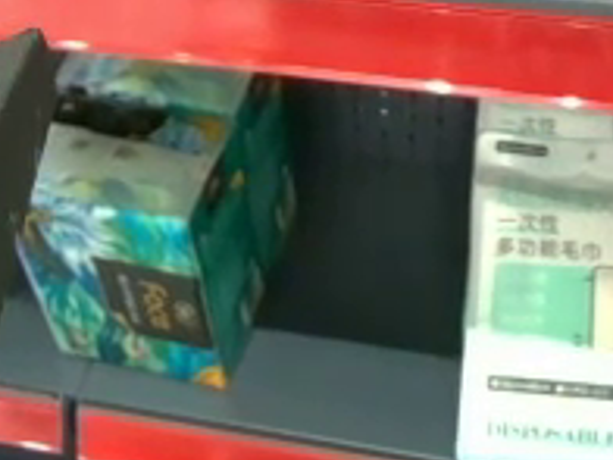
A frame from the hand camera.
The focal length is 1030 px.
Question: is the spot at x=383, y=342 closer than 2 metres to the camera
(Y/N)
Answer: Y

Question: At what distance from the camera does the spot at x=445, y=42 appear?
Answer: The depth is 0.413 metres.

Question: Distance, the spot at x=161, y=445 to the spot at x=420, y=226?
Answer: I get 0.259 metres.

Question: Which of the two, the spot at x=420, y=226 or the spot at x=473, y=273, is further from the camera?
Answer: The more distant is the spot at x=420, y=226.

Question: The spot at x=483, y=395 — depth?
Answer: Its depth is about 0.669 metres.

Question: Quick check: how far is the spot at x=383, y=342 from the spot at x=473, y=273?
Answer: About 0.096 metres apart.

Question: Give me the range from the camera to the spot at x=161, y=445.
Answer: Somewhere near 0.700 metres.

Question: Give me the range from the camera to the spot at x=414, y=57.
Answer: Roughly 0.418 metres from the viewpoint.

